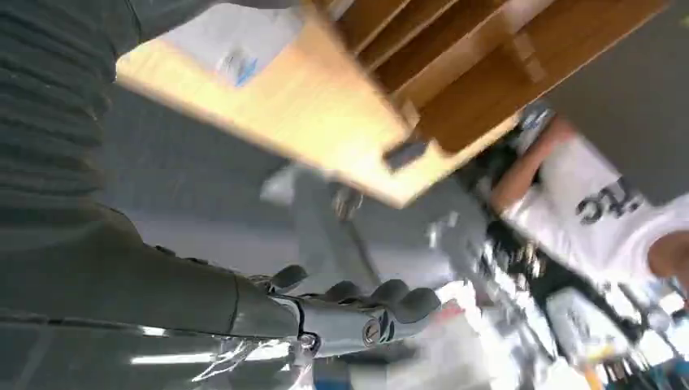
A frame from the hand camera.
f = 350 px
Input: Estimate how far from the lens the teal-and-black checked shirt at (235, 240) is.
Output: Not in the image.
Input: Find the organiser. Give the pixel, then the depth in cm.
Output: (455, 73), 32.2 cm
